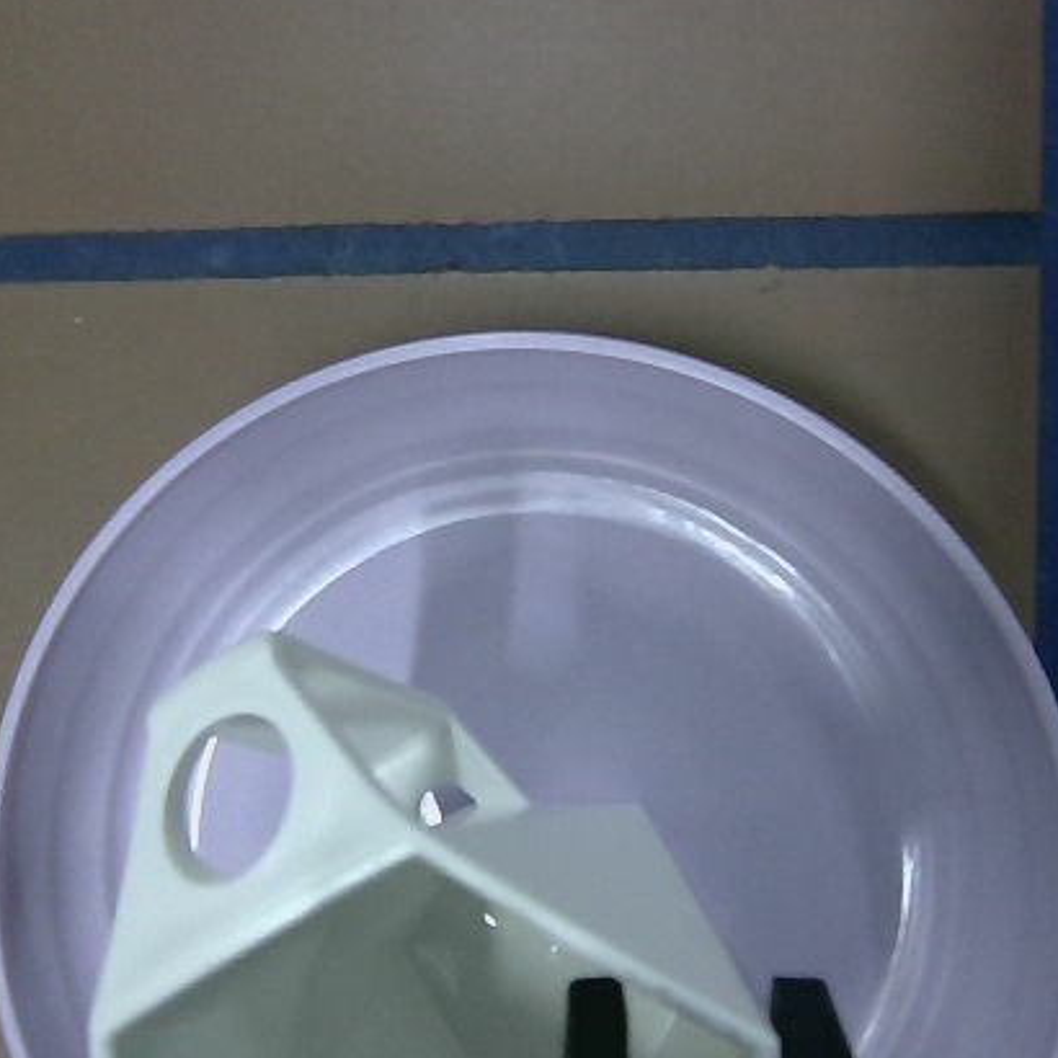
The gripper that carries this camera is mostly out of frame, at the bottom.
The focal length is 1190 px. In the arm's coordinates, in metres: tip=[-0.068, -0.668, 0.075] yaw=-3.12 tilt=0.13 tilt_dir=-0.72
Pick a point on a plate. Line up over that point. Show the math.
Plate: at (672, 592)
Going straight down, the gripper lands at: (710, 1036)
Gap right in the picture ≈ -0.008 m
Gap up in the picture ≈ 0.060 m
Picture right, in the arm's axes = (cos(yaw), sin(yaw)) = (cos(-3.12), sin(-3.12)) = (-1.000, -0.022)
Picture up, in the arm's axes = (-sin(yaw), cos(yaw)) = (0.022, -1.000)
Move = gap right · picture right + gap up · picture up = -0.008 · (-1.000, -0.022) + 0.060 · (0.022, -1.000) = (0.009, -0.060) m
New position = tip + move = (-0.068, -0.668) + (0.009, -0.060) = (-0.059, -0.728) m
Distance to move = √(0.009² + (-0.060)²) = 0.061 m
Lined up to begin with (within 0.02 m)? 0.061 ≥ 0.02, so no
